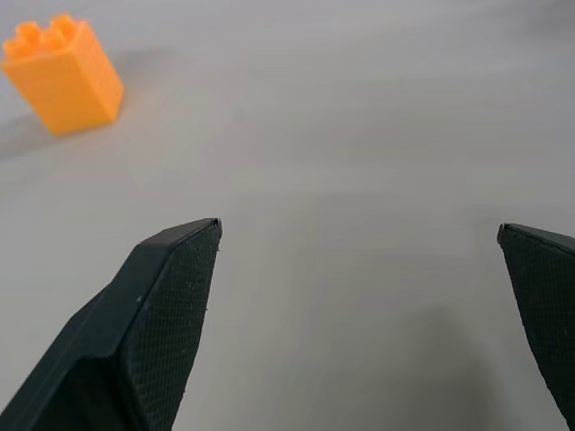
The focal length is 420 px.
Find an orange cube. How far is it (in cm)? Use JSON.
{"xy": [63, 72], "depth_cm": 19.4}
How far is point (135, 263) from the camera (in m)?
0.07
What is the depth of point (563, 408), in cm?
7.3
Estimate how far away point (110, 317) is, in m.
0.06
